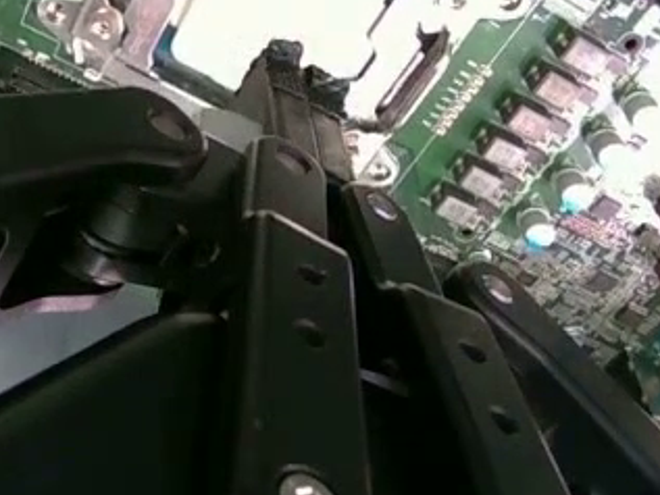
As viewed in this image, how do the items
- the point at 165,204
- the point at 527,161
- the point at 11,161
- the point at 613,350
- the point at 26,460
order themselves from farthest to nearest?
the point at 613,350, the point at 527,161, the point at 165,204, the point at 11,161, the point at 26,460

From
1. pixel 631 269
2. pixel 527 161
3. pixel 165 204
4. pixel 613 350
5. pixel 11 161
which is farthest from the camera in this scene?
pixel 613 350

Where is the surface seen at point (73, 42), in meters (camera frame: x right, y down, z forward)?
(-0.063, -0.050, 0.193)

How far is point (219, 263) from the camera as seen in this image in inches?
3.96

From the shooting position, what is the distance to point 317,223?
108 mm

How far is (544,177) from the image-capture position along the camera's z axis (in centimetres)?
22.7

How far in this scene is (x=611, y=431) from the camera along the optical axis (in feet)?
0.35

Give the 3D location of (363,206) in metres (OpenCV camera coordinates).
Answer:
(0.005, -0.006, 0.123)

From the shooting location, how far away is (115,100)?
4.20 inches

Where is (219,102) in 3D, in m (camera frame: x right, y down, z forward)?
(-0.028, -0.036, 0.204)

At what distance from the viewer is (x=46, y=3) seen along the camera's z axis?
191 millimetres

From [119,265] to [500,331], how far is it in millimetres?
52

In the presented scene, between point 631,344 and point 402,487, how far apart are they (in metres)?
0.20

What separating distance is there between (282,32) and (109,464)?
0.462ft

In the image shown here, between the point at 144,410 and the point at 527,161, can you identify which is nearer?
the point at 144,410

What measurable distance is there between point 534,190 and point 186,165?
143mm

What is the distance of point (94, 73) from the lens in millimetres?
199

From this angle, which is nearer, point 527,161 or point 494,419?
point 494,419

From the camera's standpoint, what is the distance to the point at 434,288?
0.11 m

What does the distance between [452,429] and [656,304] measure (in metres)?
0.19

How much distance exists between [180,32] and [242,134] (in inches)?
2.81

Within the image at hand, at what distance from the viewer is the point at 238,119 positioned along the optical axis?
13.4cm

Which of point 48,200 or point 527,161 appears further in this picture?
point 527,161
